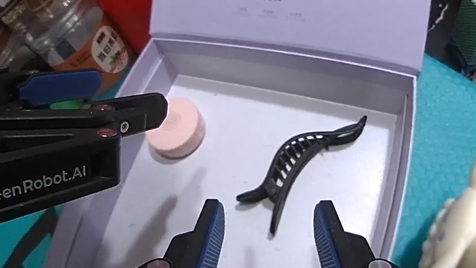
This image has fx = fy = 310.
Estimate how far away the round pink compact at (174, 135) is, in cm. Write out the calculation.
Actual size ≈ 5.0 cm
Edge pixels: (161, 155), (195, 106)
Size in pixels = √((195 − 161)² + (155 − 106)²) = 60 px
Depth = focal length × actual size / size in pixels = 310 × 5.0 / 60 = 25.8 cm
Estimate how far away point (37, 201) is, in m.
0.070
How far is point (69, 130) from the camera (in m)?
0.086
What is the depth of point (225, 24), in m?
0.227
